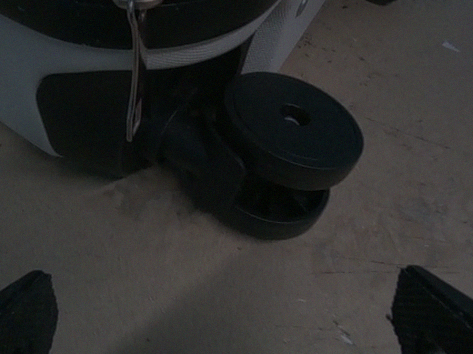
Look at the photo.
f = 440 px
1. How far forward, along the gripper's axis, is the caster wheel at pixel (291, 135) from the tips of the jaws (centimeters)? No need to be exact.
approx. 7 centimeters
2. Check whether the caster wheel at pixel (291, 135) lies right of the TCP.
yes
